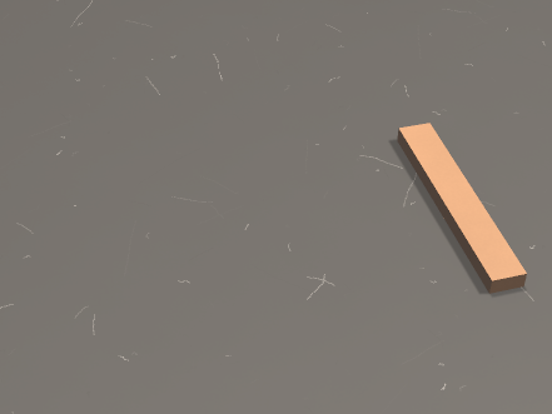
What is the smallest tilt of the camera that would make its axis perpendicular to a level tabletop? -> 49 deg
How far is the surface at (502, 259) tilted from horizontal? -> 0 deg
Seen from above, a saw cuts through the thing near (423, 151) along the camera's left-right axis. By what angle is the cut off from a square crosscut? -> 18 deg
